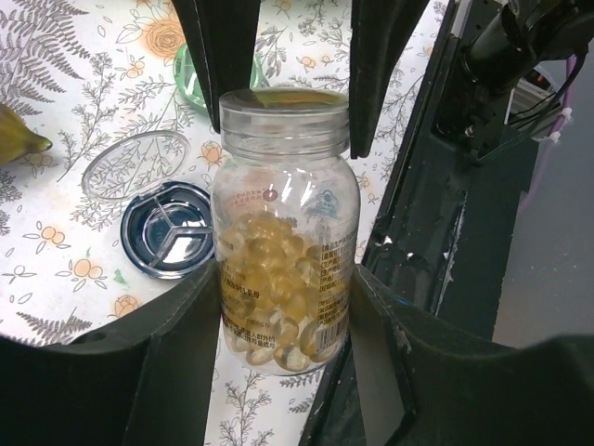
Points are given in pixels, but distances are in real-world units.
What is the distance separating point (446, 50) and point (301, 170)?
37.6cm

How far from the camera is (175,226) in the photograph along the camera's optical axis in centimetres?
27.9

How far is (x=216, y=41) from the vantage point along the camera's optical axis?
10.2 centimetres

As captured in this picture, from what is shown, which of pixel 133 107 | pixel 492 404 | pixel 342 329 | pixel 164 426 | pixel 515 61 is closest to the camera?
pixel 492 404

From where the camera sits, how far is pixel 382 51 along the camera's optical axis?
93 mm

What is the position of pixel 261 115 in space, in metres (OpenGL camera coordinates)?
(-0.007, 0.028, -0.093)

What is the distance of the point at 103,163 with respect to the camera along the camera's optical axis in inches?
11.30

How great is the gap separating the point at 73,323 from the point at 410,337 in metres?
0.257

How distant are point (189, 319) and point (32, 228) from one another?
235mm

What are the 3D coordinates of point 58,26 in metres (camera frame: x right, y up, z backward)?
(-0.199, 0.172, -0.309)

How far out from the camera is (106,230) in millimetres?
274

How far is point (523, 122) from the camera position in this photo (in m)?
0.383

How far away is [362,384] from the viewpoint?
0.114m

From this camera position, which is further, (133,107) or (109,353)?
(133,107)

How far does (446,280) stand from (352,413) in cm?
13.7

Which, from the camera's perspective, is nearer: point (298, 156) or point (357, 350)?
point (298, 156)

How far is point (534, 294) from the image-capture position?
1.091 ft

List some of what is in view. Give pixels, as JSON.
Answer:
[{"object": "clear bottle", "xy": [283, 251]}]
